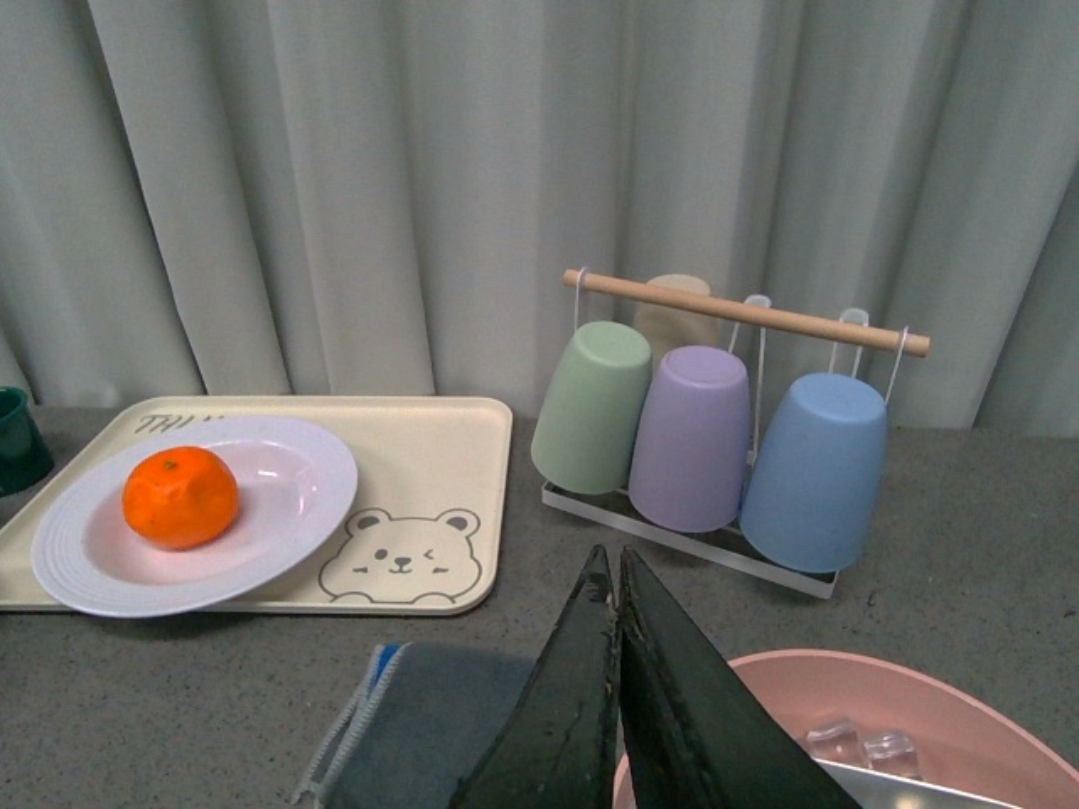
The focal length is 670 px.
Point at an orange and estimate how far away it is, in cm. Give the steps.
Location: (179, 496)
Endpoints: (161, 452), (198, 545)
Apparent size = sqrt((198 - 161)**2 + (545 - 452)**2) = 100 px
Actual size ~ 7.3 cm
Distance = focal length * actual size / apparent size = 670 * 7.3 / 100 = 48.9 cm
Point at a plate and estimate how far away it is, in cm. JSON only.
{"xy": [287, 508], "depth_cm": 54.0}
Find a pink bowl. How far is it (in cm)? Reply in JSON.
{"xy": [860, 733], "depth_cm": 30.0}
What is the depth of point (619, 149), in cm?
55.4
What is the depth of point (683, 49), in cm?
50.5
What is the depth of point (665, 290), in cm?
49.0
